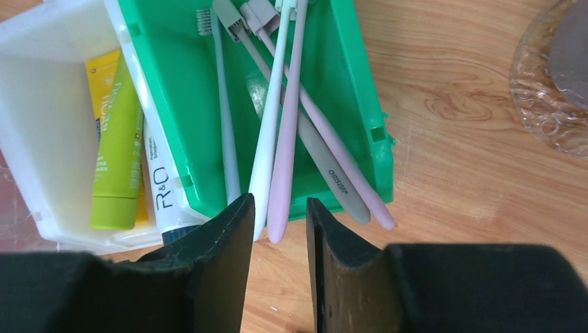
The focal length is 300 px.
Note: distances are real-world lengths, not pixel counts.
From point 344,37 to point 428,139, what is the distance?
0.12 metres

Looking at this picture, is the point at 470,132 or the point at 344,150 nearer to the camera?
the point at 344,150

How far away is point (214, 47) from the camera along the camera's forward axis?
0.722ft

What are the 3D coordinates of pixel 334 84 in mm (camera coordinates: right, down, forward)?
(32, -59, 218)

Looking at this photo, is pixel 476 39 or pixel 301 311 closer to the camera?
pixel 476 39

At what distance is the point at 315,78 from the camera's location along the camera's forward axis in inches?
8.75

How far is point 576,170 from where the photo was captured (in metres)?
0.20

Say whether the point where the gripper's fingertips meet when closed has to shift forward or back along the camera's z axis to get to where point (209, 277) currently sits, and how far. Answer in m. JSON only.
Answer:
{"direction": "back", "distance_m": 0.082}

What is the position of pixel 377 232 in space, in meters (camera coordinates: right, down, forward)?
(0.072, 0.056, 0.245)

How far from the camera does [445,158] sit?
0.22 meters

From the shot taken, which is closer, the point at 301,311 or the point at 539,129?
the point at 539,129

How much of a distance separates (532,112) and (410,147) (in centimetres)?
8.2

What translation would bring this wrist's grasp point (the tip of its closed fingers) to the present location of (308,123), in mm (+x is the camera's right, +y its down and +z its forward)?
(17, -45, 47)

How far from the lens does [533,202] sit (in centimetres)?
21.6

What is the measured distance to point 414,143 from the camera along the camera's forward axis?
0.22m

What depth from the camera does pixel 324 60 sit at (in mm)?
217

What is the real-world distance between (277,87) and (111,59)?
0.16 m

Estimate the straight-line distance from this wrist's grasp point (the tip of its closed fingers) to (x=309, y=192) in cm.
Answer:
5.9

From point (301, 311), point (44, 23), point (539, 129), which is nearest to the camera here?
point (44, 23)

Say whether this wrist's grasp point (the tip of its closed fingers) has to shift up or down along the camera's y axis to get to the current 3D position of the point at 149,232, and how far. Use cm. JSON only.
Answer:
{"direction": "down", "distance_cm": 3.7}

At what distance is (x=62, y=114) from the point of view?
0.23 metres

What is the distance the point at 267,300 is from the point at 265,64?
215mm

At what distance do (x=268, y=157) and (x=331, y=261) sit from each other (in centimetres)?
13.5

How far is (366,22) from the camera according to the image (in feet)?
0.69

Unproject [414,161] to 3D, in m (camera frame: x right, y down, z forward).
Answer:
(0.095, -0.003, 0.226)

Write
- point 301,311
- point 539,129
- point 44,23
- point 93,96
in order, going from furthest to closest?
1. point 301,311
2. point 93,96
3. point 539,129
4. point 44,23

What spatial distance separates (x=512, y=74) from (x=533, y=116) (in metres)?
0.03
